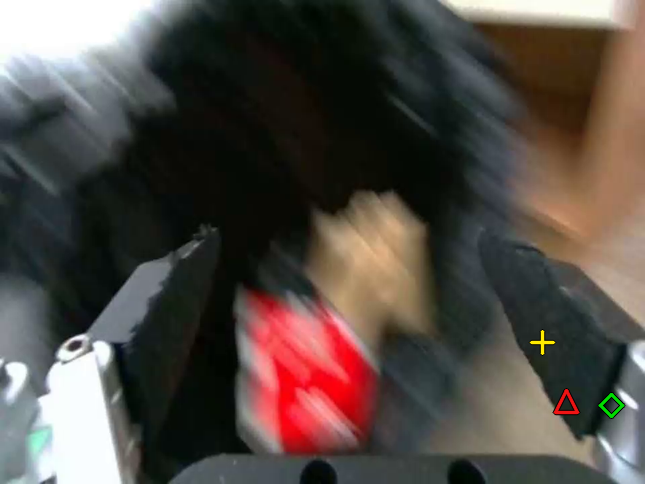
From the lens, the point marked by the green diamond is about 73 millimeters away.
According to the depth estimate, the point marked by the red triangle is 85 millimeters from the camera.
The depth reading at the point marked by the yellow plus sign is 93 millimeters.
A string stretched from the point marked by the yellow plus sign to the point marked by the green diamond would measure 21 millimeters.
